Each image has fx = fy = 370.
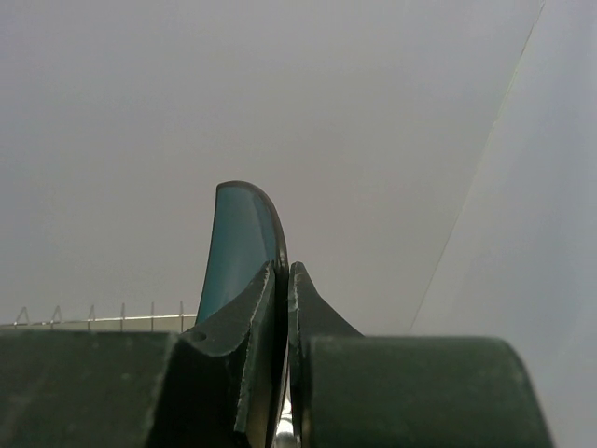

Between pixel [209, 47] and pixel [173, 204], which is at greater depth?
pixel [173, 204]

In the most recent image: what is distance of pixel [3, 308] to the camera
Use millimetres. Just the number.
454

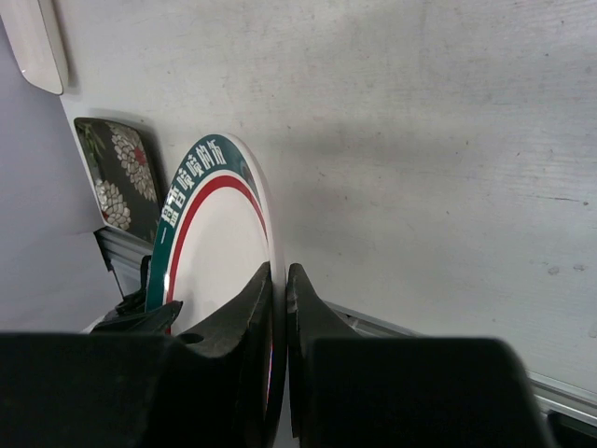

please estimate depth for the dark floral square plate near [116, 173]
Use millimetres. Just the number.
600

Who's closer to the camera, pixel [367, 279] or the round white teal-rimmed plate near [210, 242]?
round white teal-rimmed plate near [210, 242]

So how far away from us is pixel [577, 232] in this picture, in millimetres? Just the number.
249

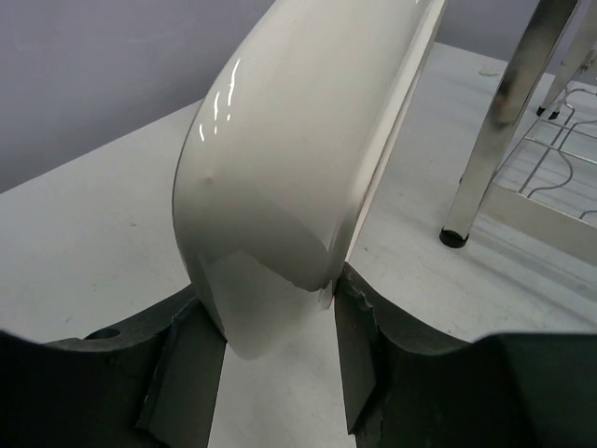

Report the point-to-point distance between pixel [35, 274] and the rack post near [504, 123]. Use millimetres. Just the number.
395

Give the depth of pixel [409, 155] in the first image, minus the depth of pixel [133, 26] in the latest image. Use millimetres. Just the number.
112

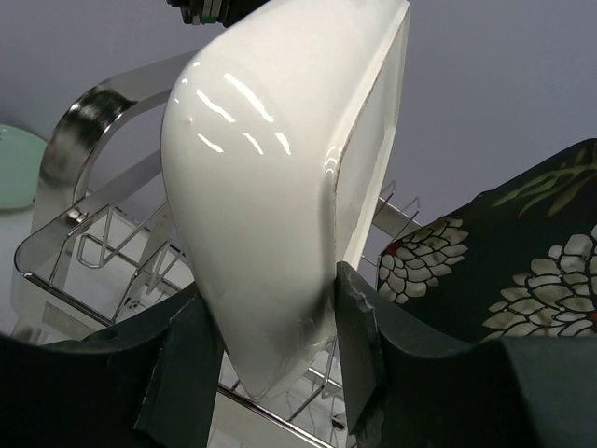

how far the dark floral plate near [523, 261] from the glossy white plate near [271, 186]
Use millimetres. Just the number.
238

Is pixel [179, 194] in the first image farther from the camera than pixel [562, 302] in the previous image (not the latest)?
yep

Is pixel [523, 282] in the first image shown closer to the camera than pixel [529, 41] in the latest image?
nope

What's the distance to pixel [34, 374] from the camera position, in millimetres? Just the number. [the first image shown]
32

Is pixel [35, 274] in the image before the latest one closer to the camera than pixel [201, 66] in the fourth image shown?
nope

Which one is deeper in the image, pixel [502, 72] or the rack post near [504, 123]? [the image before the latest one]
pixel [502, 72]

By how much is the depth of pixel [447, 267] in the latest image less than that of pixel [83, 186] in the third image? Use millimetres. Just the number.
105

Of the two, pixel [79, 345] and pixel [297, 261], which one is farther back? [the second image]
pixel [297, 261]

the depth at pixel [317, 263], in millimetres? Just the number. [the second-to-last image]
109

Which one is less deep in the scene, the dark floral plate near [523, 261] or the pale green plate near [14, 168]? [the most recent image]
dark floral plate

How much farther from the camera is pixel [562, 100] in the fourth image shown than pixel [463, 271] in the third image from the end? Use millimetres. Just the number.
89

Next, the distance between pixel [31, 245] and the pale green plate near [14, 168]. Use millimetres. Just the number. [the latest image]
555

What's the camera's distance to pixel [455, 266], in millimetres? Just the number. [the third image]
306

